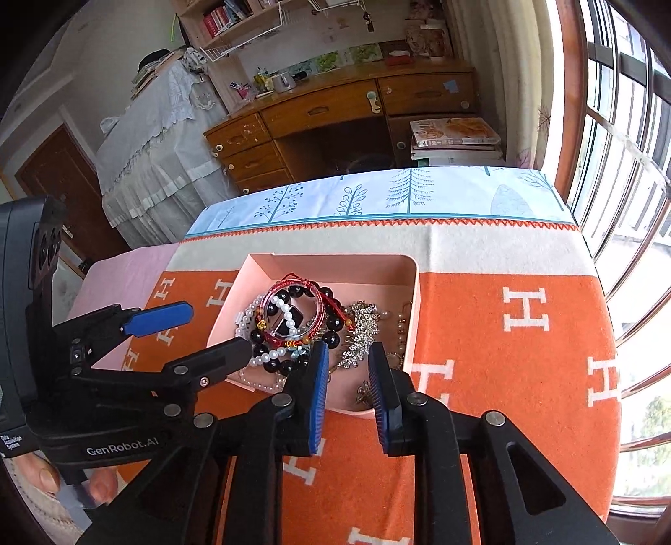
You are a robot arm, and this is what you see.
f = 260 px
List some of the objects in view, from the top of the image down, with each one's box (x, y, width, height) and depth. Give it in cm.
wooden desk: [205, 59, 273, 134]; 62.2 cm
white cloth cover: [97, 62, 143, 187]; 103.3 cm
stacked book: [410, 117, 95, 49]; 55.0 cm
pink tray: [207, 254, 213, 164]; 23.6 cm
white pearl bracelet: [270, 295, 28, 41]; 22.3 cm
silver rhinestone jewelry: [336, 301, 44, 68]; 21.2 cm

